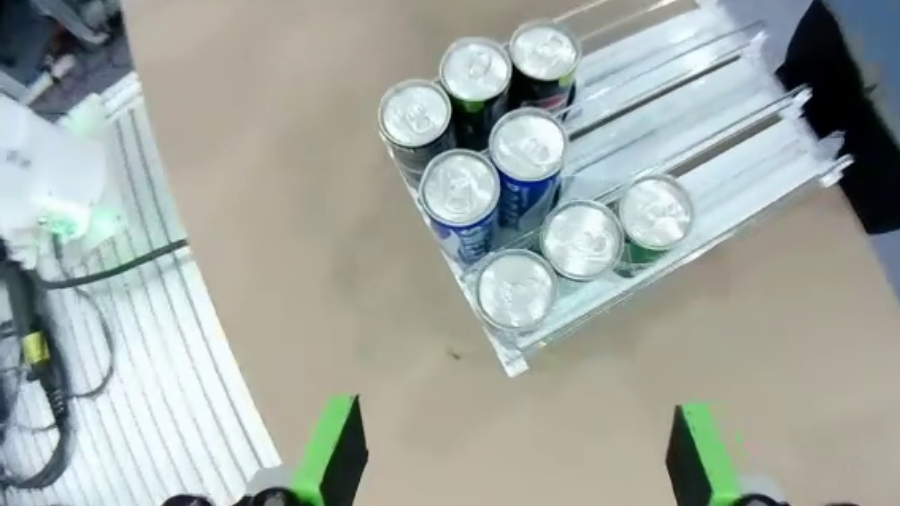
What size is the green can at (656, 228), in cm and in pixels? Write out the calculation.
Physical size: about 5.5 cm
Edges: (653, 175), (658, 259)
Apparent size = sqrt((658 - 653)^2 + (259 - 175)^2) = 84 px
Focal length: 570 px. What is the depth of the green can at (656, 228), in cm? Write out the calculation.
Distance = focal length * physical size / apparent size = 570 * 5.5 / 84 = 37.3 cm
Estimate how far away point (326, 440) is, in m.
0.118
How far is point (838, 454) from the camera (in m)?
0.461
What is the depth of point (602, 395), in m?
0.476
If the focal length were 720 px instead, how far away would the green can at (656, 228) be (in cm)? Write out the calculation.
Distance = focal length * physical size / apparent size = 720 * 5.5 / 84 = 47.1 cm
